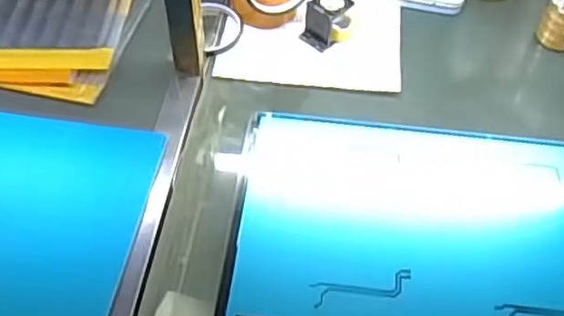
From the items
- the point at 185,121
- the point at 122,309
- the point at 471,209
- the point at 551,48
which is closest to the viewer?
the point at 122,309

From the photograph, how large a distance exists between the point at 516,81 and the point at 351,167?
38.0 centimetres

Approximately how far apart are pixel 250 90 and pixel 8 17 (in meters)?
0.317

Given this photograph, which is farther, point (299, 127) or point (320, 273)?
point (299, 127)

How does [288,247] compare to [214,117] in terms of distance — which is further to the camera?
[214,117]

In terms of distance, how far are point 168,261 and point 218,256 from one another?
4.5cm

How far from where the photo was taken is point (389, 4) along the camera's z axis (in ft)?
2.478

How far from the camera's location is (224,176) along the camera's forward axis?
609 millimetres

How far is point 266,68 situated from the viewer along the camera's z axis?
2.309 feet

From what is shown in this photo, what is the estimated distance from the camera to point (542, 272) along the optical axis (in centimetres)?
55.5

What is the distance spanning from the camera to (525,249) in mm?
566

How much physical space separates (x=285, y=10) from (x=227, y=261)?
0.322 m

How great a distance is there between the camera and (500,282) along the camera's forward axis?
0.547 metres

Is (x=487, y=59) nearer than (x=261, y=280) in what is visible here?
No

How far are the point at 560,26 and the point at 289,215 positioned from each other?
0.402 metres

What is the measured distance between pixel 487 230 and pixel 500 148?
10.0 centimetres

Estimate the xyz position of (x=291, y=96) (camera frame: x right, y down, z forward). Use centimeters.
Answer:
(1.1, -7.1, 68.8)

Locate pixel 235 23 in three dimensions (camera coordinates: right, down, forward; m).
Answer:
(-0.058, -0.167, 0.739)

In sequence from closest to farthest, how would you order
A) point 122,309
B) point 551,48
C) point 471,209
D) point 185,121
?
point 122,309 < point 471,209 < point 185,121 < point 551,48

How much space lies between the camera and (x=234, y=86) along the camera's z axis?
690mm

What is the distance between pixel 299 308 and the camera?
1.725ft

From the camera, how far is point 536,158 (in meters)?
0.625

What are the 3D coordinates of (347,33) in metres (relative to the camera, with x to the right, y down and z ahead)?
(0.080, -0.152, 0.731)
